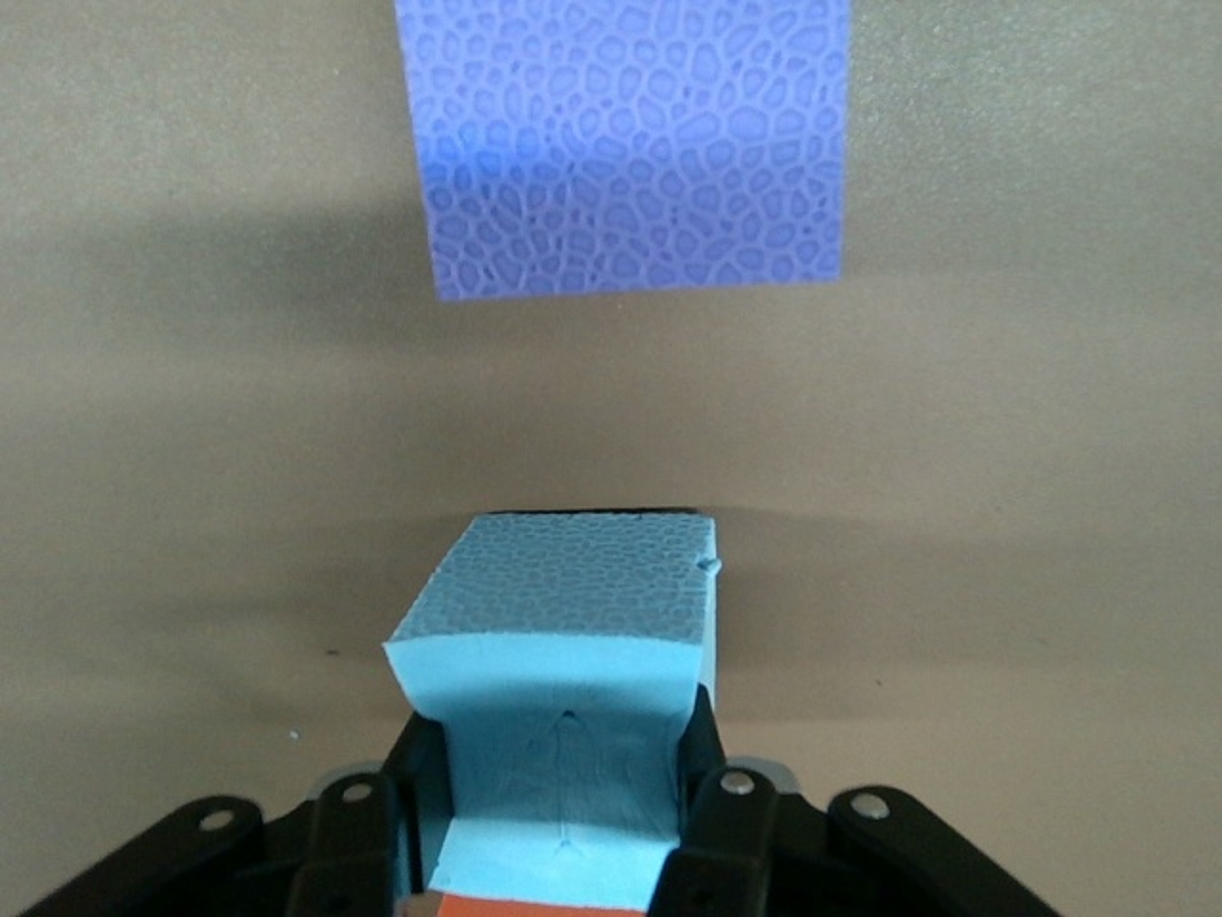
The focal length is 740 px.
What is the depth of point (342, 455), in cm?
18.4
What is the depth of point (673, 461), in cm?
17.8
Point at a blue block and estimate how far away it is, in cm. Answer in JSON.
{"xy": [558, 717], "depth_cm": 13.1}
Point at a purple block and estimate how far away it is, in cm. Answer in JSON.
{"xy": [625, 144], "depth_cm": 14.2}
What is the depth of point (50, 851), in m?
0.245
